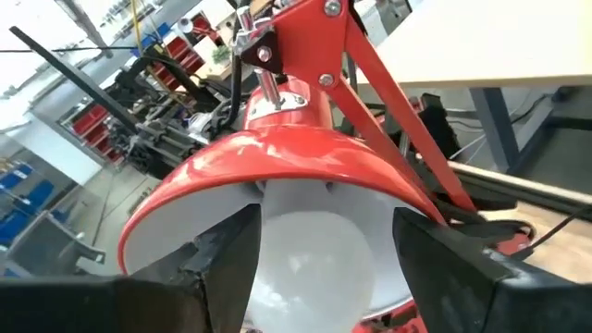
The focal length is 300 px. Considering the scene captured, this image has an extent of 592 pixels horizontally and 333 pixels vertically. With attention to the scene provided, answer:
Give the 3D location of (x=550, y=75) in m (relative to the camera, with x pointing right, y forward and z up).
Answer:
(0.545, 0.641, 0.201)

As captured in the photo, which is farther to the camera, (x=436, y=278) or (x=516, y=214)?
(x=516, y=214)

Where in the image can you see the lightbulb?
(310, 254)

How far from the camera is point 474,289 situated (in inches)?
2.50

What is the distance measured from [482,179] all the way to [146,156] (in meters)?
0.607

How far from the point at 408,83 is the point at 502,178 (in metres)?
0.524

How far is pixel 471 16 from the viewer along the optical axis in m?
1.063

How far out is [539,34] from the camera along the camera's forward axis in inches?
29.78

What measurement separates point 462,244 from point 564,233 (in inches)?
19.16

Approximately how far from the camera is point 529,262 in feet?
1.381

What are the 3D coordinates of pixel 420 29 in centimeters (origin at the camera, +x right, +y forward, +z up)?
(50.8, 124.6, 58.4)

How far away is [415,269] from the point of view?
8.8cm

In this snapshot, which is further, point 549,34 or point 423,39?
point 423,39

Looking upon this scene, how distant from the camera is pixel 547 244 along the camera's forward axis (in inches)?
16.62

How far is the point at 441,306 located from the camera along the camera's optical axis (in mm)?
76

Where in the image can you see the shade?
[268, 171]

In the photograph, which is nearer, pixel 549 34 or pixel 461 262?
pixel 461 262

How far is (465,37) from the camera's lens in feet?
3.209

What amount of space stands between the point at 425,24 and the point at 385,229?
137.6 centimetres
